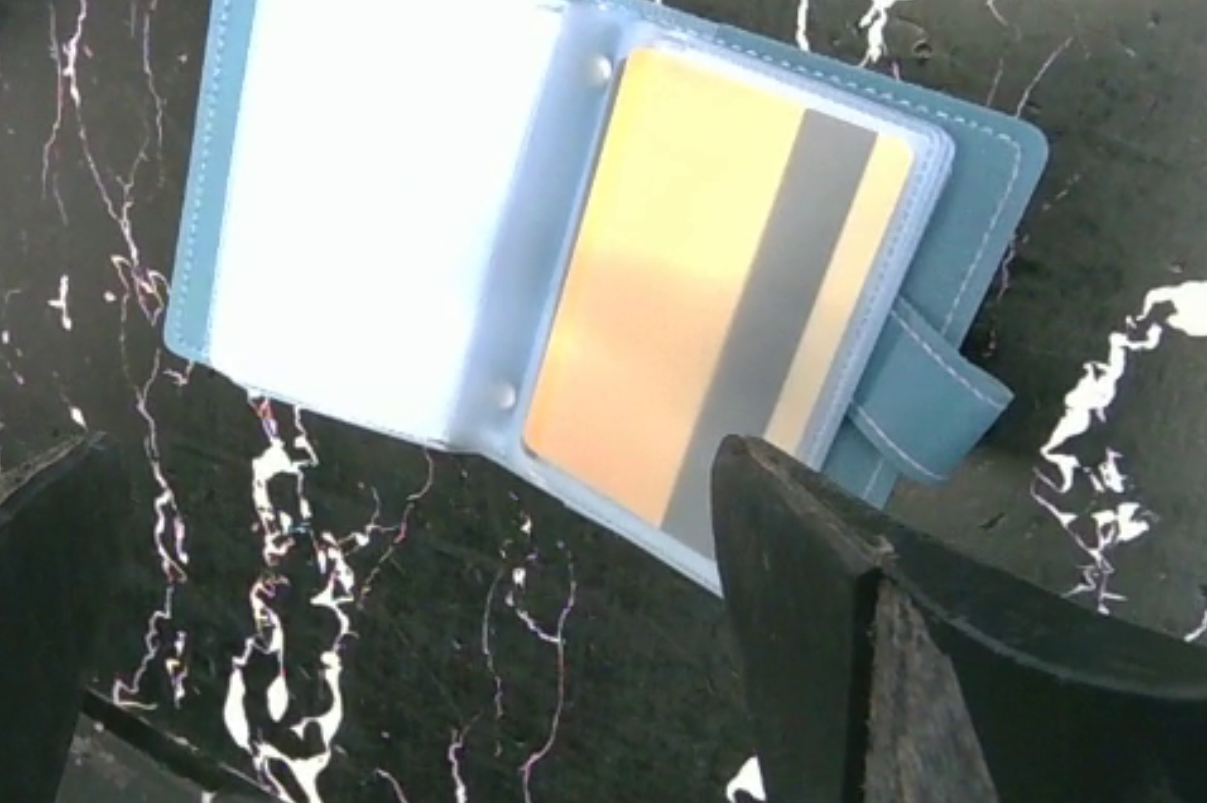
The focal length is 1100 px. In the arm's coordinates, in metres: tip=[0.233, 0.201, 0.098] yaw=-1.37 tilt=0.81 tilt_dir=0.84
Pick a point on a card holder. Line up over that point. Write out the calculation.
Card holder: at (412, 165)
Going straight down, the gripper lands at: (625, 339)
Gap right in the picture ≈ -0.042 m
Gap up in the picture ≈ 0.031 m
Picture right, in the arm's axes = (cos(yaw), sin(yaw)) = (cos(-1.37), sin(-1.37)) = (0.199, -0.980)
Picture up, in the arm's axes = (-sin(yaw), cos(yaw)) = (0.980, 0.199)
Move = gap right · picture right + gap up · picture up = -0.042 · (0.199, -0.980) + 0.031 · (0.980, 0.199) = (0.022, 0.047) m
Goal = tip + move = (0.233, 0.201) + (0.022, 0.047) = (0.255, 0.248) m
Length of the move = √(0.022² + 0.047²) = 0.052 m
Lined up before the move (within 0.02 m)? 0.052 ≥ 0.02, so no
